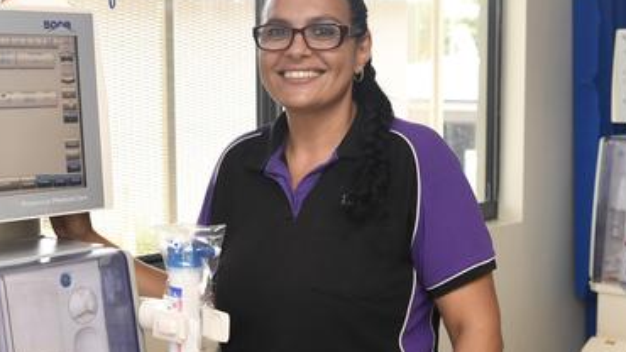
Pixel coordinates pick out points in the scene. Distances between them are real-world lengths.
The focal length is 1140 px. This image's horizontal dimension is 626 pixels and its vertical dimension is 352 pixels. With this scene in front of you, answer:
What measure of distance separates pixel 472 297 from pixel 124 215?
1.59 m

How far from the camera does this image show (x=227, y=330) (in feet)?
5.50

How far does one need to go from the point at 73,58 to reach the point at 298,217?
1.40 feet

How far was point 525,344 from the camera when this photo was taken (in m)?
4.41

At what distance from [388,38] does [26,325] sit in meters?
2.58

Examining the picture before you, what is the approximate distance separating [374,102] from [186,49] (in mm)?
1533

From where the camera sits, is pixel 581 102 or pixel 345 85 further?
pixel 581 102

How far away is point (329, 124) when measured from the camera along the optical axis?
1.80 m

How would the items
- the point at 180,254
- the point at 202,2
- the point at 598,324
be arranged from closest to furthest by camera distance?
the point at 180,254 < the point at 202,2 < the point at 598,324

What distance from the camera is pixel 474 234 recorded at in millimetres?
1719

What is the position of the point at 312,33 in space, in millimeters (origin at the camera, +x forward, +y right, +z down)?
(1715, -2, -215)

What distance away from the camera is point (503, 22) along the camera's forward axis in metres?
4.38

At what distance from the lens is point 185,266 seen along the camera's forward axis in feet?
5.42

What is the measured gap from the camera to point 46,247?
68.6 inches

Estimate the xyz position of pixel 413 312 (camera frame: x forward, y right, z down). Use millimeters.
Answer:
(1742, 153, 207)

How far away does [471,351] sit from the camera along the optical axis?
1717mm

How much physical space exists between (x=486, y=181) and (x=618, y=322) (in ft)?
2.38

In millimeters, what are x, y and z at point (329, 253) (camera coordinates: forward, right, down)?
(1709, 24, 115)

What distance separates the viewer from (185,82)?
10.7ft

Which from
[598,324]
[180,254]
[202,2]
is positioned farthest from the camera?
[598,324]

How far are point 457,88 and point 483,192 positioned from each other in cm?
41

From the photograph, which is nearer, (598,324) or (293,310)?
(293,310)

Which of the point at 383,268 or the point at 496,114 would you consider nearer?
the point at 383,268
